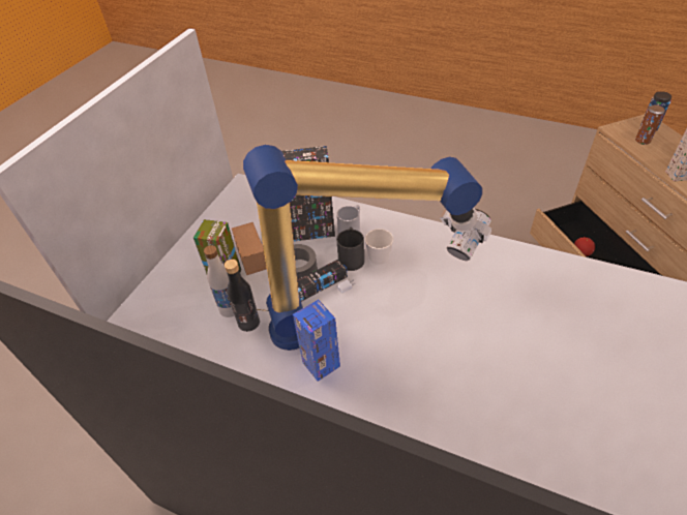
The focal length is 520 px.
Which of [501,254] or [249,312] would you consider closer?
[249,312]

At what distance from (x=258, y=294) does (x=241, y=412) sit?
2.140 feet

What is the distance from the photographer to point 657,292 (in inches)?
54.78

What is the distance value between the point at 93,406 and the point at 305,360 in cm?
50.9

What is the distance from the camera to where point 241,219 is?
1672 mm

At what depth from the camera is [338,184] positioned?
3.290ft

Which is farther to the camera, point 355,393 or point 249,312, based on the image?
point 249,312

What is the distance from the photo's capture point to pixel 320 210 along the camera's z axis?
1513 mm

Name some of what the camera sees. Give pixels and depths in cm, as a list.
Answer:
- box [318, 339]: 114.4 cm
- cup [379, 241]: 152.5 cm
- mug [349, 215]: 159.2 cm
- bottle [218, 281]: 130.1 cm

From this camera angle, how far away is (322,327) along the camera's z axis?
112.5 centimetres

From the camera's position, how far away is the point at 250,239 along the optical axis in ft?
4.910

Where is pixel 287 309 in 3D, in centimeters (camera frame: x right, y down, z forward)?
(-13.4, 12.4, 123.5)

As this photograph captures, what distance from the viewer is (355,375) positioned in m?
1.262

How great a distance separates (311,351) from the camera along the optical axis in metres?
1.160

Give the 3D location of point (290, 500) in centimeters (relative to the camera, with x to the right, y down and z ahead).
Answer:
(-11.1, 50.6, 107.7)

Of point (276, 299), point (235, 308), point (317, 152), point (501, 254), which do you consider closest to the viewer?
point (276, 299)

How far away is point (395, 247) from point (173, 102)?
0.767 meters

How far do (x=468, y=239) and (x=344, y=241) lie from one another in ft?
1.225
